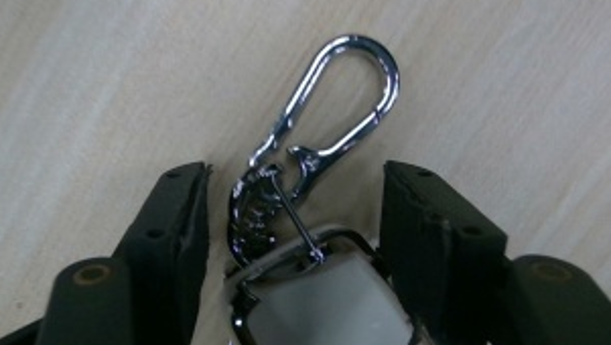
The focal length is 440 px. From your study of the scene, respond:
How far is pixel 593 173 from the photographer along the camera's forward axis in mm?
119

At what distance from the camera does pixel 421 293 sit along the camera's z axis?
0.077m

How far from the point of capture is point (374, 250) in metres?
0.102

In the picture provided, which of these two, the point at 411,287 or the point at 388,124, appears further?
the point at 388,124

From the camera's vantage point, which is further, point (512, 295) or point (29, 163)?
point (29, 163)

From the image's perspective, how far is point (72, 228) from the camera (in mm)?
106

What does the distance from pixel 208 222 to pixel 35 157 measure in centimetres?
4.8

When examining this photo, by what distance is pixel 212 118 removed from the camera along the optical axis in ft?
0.348

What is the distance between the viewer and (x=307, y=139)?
0.109 metres

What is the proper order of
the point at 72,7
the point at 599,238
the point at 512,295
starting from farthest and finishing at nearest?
the point at 599,238, the point at 72,7, the point at 512,295

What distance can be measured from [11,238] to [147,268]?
65 millimetres

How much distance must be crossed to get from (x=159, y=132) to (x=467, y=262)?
0.074 m

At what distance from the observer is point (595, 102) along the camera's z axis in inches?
4.56

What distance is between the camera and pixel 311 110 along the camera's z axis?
0.355ft

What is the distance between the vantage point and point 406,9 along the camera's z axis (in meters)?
0.107

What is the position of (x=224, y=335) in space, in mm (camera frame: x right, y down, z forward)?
(-22, 43, 115)

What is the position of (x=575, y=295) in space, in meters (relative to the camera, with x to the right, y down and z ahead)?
(0.035, 0.016, 0.062)

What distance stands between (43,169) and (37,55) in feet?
0.091

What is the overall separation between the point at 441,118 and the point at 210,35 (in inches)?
2.37

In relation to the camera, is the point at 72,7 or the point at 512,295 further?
the point at 72,7

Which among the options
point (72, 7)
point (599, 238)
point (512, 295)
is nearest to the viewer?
point (512, 295)

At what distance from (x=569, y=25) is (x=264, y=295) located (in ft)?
0.318

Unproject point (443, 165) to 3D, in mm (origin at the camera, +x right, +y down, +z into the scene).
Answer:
(34, -2, 114)
